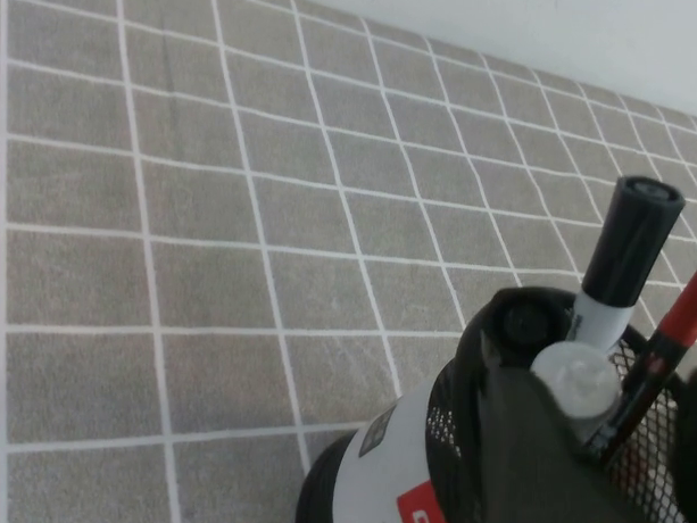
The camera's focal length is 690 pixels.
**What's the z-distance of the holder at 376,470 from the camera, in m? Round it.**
0.19m from the camera.

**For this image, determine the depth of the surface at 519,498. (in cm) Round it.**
The camera is 7cm from the surface at 519,498.

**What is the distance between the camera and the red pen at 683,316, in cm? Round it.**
Estimated at 19cm.

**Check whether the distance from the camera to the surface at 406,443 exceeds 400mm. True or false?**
False

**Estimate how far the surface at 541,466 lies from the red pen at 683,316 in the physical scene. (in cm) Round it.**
It comes to 13cm.

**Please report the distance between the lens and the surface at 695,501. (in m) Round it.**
Roughly 0.10m from the viewpoint.

